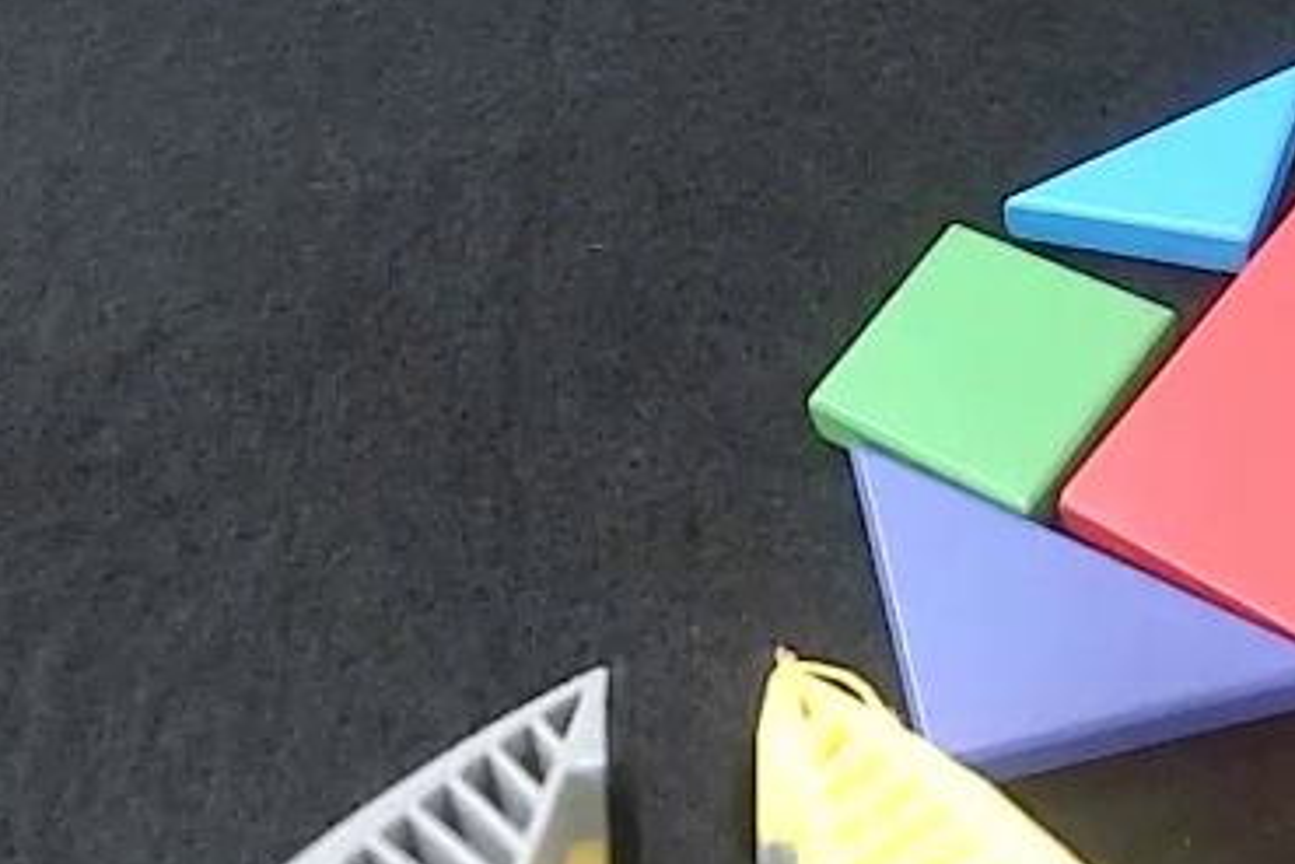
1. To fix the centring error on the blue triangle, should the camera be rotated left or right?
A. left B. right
B.
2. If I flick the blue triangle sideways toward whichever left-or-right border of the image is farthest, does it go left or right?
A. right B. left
B.
